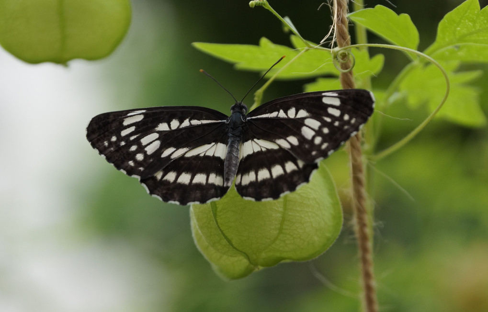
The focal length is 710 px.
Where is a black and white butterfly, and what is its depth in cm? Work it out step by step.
Position in the image: (229, 144)
Opposite edges: (102, 155), (361, 126)
Apparent span = sqrt((361 - 102)^2 + (155 - 126)^2) = 261 px
Physical span ≈ 5.1 cm
Depth = focal length * physical span / apparent span = 710 * 5.1 / 261 = 13.9 cm
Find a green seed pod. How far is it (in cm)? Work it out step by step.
Position in the image: (267, 228)
Opposite edges: (198, 244), (341, 210)
Apparent span = sqrt((341 - 198)^2 + (244 - 210)^2) = 147 px
Physical span ≈ 2.8 cm
Depth = focal length * physical span / apparent span = 710 * 2.8 / 147 = 13.5 cm
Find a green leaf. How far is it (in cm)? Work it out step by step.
Position in the image: (276, 51)
Opposite edges: (194, 46), (381, 66)
Apparent span = sqrt((381 - 194)^2 + (66 - 46)^2) = 188 px
Physical span ≈ 4.0 cm
Depth = focal length * physical span / apparent span = 710 * 4.0 / 188 = 15.1 cm
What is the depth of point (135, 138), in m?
0.14
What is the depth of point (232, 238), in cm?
13.4
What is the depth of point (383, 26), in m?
0.14
